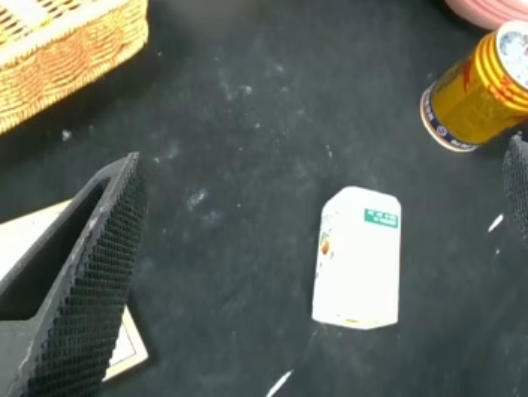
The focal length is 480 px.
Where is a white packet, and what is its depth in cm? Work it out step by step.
Location: (358, 276)
Opposite edges: (318, 255), (400, 260)
Size in the image = √((400 - 318)² + (260 - 255)²) = 82 px
Real size ≈ 5.1 cm
Depth = focal length × real size / size in the image = 480 × 5.1 / 82 = 29.9 cm
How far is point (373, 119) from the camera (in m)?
0.382
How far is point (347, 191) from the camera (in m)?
0.307
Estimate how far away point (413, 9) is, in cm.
44.2
